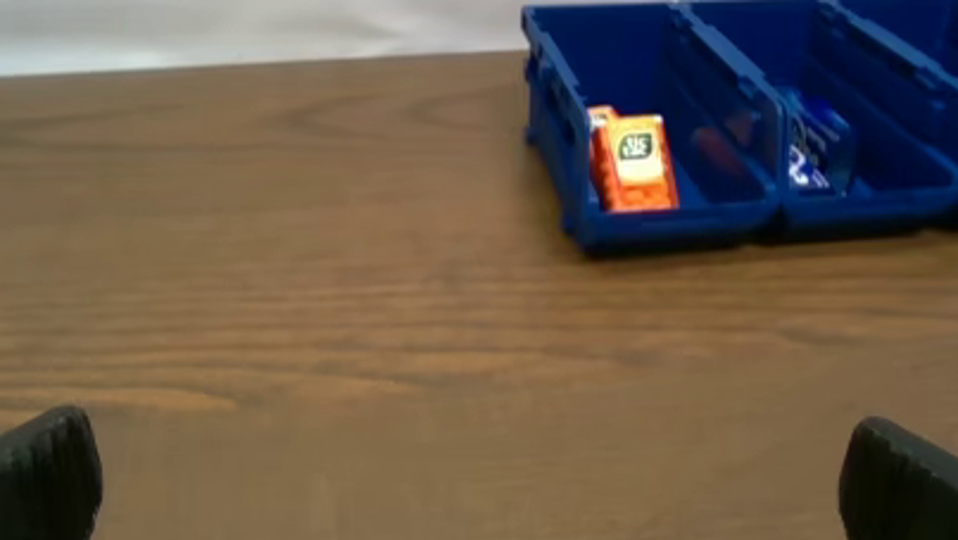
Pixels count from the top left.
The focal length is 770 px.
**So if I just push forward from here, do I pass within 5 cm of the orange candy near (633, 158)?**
No

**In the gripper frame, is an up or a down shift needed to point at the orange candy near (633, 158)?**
Down

